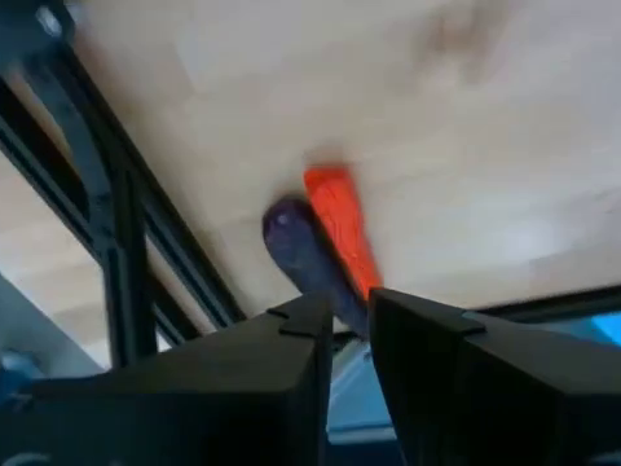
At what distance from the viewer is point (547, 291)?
1.155 ft

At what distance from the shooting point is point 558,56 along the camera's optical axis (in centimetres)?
22.8

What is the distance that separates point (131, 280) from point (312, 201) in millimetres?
119

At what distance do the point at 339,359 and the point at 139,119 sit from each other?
24.0 centimetres

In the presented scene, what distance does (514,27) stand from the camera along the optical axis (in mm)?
220

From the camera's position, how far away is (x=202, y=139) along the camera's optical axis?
0.269 meters

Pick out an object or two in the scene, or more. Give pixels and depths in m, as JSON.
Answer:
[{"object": "dark eggplant", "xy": [299, 246], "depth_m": 0.281}, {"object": "orange carrot", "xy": [340, 233], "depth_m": 0.284}]

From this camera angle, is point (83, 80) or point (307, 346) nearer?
point (307, 346)

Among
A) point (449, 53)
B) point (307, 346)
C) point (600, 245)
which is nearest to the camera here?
point (307, 346)

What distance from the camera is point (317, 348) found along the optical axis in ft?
0.226

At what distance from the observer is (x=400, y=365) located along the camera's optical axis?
72 millimetres

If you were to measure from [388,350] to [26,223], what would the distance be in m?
0.330

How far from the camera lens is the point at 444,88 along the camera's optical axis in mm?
242

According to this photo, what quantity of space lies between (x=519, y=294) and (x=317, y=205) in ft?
0.670

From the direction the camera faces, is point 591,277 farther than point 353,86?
Yes

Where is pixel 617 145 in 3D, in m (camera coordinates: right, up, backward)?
(0.191, 0.054, -0.261)

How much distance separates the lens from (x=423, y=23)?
0.220 m

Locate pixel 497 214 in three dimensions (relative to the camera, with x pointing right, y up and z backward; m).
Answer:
(0.133, 0.013, -0.300)
